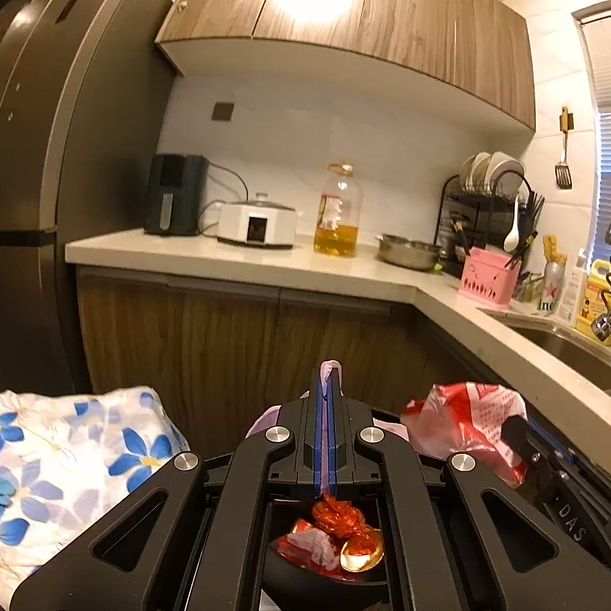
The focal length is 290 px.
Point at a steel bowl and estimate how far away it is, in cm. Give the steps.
Location: (408, 252)
Opposite edges: (378, 246), (438, 260)
Span in the image = √((438 − 378)² + (260 − 246)²) = 62 px
True span ≈ 24.3 cm
Depth = focal length × true span ÷ span in the image = 290 × 24.3 ÷ 62 = 113.7 cm
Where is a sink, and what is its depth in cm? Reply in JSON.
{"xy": [569, 346], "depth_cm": 59.9}
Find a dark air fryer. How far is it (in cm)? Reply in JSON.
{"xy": [175, 195], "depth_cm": 85.7}
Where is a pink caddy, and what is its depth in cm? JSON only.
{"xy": [490, 279], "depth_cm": 67.3}
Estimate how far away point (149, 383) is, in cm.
73.3
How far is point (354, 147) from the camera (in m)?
1.129
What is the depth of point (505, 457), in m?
0.136
